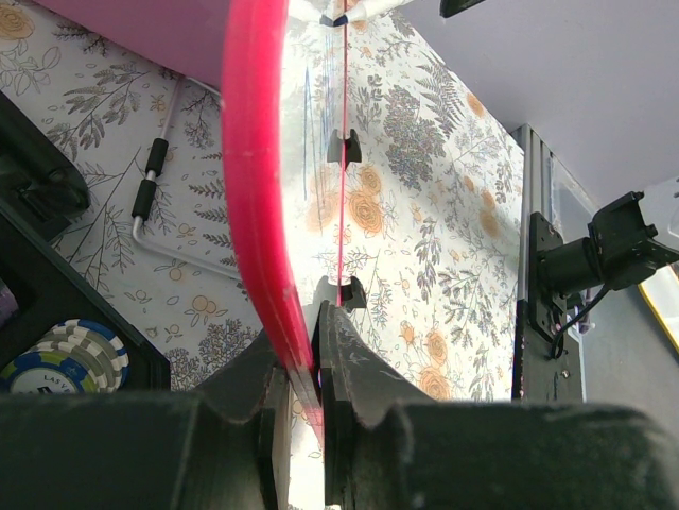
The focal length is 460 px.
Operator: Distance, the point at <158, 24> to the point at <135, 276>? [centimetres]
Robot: 16.9 cm.
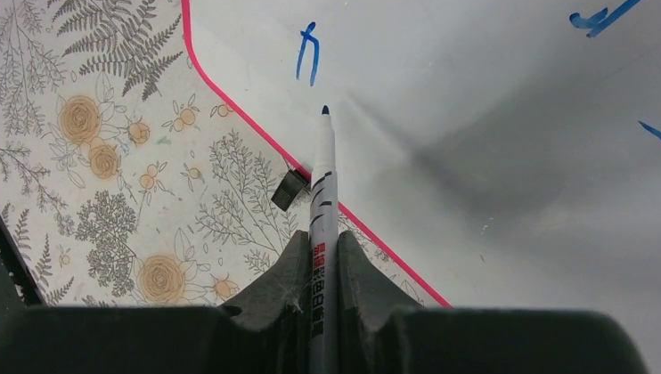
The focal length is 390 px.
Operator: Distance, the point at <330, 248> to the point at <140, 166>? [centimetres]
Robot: 23.2 cm.
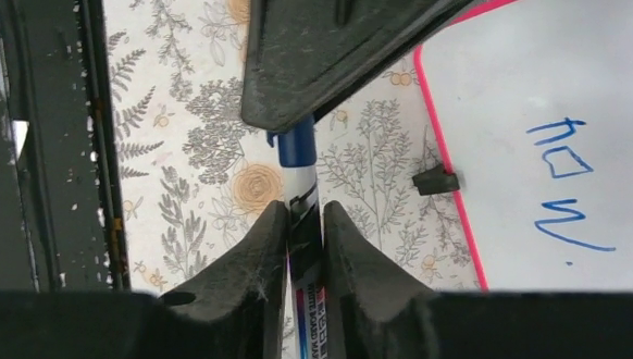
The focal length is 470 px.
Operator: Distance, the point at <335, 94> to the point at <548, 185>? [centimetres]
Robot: 24.3 cm.
